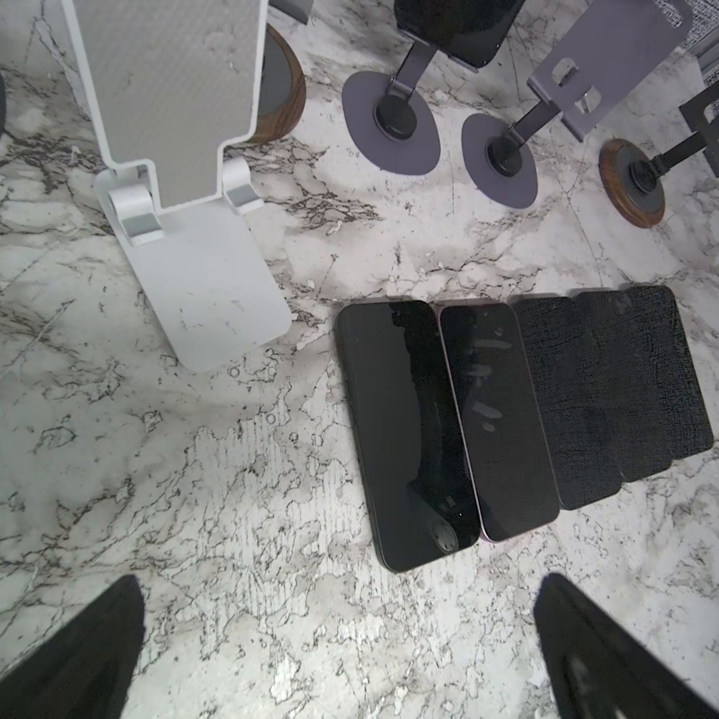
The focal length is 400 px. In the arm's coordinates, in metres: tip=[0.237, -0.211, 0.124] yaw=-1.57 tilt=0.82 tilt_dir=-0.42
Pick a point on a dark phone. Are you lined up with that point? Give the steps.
Dark phone: pixel (462, 26)
Going straight down, the gripper lands at: (237, 540)
Offset right in the picture ≈ 0.104 m
Offset up in the picture ≈ 0.275 m
Picture right, in the arm's axes = (cos(yaw), sin(yaw)) = (cos(-1.57), sin(-1.57)) = (0.001, -1.000)
Picture up, in the arm's axes = (-sin(yaw), cos(yaw)) = (1.000, 0.001)
Move = offset right · picture right + offset up · picture up = 0.104 · (0.001, -1.000) + 0.275 · (1.000, 0.001) = (0.275, -0.104) m
New position = tip + move = (0.237, -0.211) + (0.275, -0.104) = (0.512, -0.315) m
Length of the move = √(0.275² + (-0.104)²) = 0.294 m
Lined up (within 0.02 m)? 0.294 ≥ 0.02, so no
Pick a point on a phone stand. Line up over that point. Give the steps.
Phone stand: pixel (618, 41)
Going straight down, the gripper lands at: (237, 540)
Offset right in the picture ≈ 0.211 m
Offset up in the picture ≈ 0.288 m
Picture right, in the arm's axes = (cos(yaw), sin(yaw)) = (cos(-1.57), sin(-1.57)) = (0.001, -1.000)
Picture up, in the arm's axes = (-sin(yaw), cos(yaw)) = (1.000, 0.001)
Move = offset right · picture right + offset up · picture up = 0.211 · (0.001, -1.000) + 0.288 · (1.000, 0.001) = (0.288, -0.211) m
New position = tip + move = (0.237, -0.211) + (0.288, -0.211) = (0.525, -0.422) m
Length of the move = √(0.288² + (-0.211)²) = 0.357 m
Lined up to begin with (within 0.02 m)? 0.357 ≥ 0.02, so no
